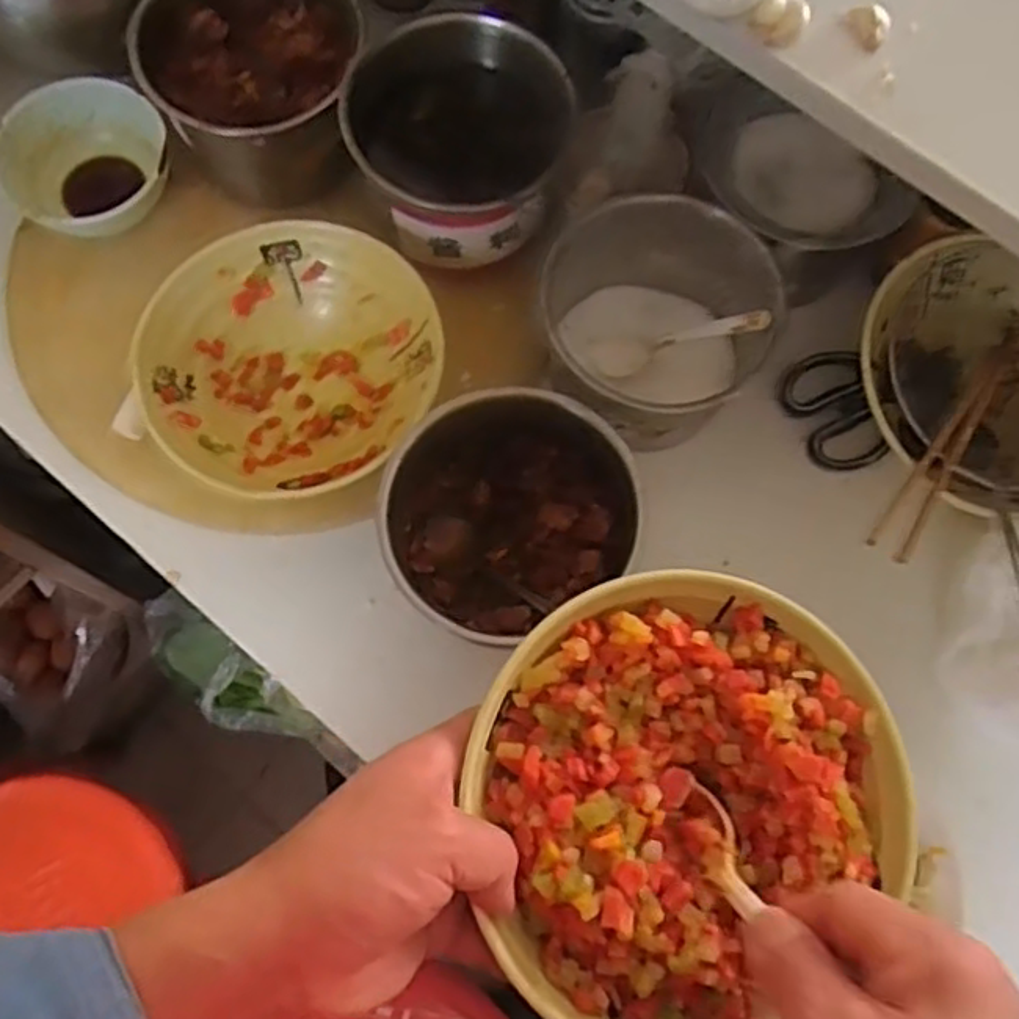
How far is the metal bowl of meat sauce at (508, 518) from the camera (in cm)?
57.6
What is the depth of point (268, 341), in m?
0.58
